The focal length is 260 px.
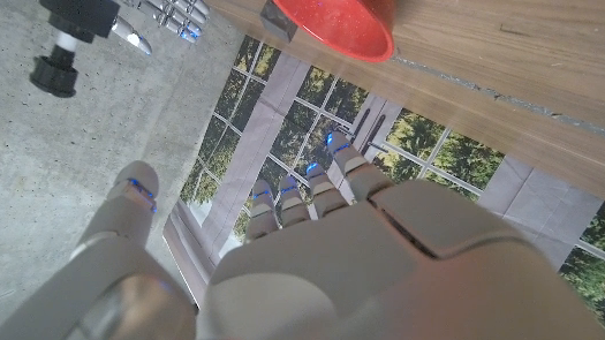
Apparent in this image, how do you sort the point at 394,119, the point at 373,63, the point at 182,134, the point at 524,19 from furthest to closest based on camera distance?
the point at 182,134
the point at 394,119
the point at 373,63
the point at 524,19

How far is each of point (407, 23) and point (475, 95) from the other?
0.158 m

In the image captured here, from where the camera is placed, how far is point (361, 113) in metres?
0.729

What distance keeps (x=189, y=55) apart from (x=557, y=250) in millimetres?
1095

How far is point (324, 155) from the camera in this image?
0.770 m

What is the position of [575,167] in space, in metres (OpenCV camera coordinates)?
(0.422, -0.004, 0.429)

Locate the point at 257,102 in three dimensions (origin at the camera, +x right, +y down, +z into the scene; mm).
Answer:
(-170, -232, 944)

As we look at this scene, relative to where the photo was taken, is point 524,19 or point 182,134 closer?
point 524,19

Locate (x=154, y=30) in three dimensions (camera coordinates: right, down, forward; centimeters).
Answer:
(-47.9, -41.5, 79.5)

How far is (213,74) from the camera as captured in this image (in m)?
1.008

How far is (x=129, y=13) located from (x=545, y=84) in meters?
0.953

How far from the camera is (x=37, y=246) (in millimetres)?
854

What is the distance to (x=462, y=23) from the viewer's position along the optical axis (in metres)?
0.259

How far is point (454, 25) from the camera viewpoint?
26.9 cm

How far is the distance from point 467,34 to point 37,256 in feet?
4.383

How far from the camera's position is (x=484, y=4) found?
22.3 centimetres

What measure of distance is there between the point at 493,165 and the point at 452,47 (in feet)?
1.200

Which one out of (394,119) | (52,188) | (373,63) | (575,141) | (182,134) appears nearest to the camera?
(575,141)

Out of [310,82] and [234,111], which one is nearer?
[310,82]

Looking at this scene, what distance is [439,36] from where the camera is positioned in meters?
0.300

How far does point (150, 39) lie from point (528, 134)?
0.982m

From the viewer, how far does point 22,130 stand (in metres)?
0.683

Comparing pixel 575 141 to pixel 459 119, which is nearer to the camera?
pixel 575 141
